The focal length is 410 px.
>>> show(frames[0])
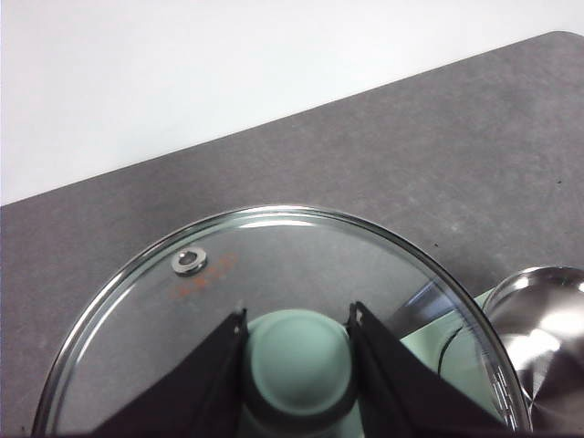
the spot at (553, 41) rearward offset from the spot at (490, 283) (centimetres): 32.6
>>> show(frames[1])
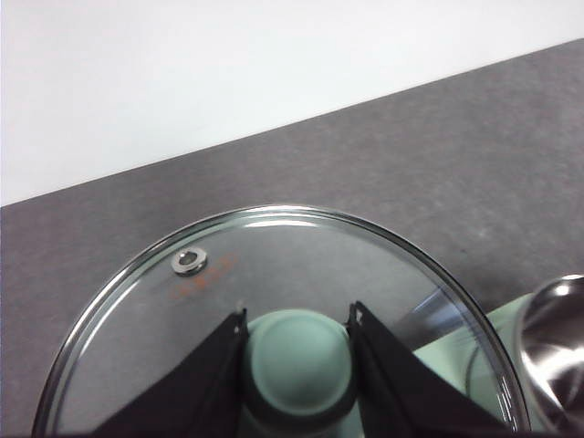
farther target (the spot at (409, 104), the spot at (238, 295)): spot at (409, 104)
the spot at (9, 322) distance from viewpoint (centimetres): 41.9
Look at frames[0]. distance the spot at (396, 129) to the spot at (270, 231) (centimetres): 50.0
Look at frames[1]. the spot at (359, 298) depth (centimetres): 15.9
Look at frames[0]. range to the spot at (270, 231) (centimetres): 17.1
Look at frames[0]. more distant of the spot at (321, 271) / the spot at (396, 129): spot at (396, 129)
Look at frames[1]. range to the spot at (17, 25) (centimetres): 37.1
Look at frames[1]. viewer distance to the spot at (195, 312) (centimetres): 15.0
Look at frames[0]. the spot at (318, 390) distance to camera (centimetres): 9.9
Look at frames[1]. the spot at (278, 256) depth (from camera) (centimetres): 16.7
